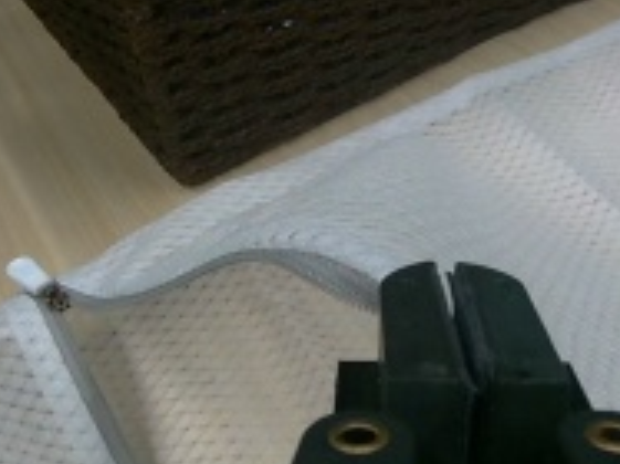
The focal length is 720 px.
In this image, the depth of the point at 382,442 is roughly 7.1 centimeters.
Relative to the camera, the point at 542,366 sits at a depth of 7.9 centimeters.
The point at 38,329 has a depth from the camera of 24.3 centimeters.
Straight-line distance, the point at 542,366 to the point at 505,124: 28.4 centimeters.
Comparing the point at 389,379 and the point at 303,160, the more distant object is the point at 303,160.
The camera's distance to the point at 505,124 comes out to 34.6 centimeters.
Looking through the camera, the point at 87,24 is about 34.4 centimeters away.
